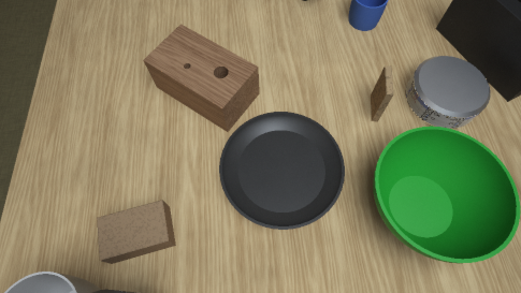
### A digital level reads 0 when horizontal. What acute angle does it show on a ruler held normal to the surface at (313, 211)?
approx. 58°

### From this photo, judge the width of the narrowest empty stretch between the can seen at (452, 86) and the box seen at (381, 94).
approx. 34 mm

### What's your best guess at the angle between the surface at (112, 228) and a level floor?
approx. 0°

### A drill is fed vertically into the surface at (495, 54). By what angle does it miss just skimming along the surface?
approx. 0°

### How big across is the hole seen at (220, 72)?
approx. 16 mm

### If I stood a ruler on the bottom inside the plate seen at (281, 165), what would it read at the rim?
approx. 10 mm

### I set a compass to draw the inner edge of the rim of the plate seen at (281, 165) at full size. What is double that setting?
approx. 129 mm

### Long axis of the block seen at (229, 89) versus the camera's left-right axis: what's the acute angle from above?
approx. 35°

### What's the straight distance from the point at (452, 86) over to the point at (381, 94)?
approx. 88 mm

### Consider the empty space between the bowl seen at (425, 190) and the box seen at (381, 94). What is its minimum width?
approx. 43 mm

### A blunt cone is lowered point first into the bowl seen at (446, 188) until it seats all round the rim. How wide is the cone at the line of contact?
approx. 119 mm

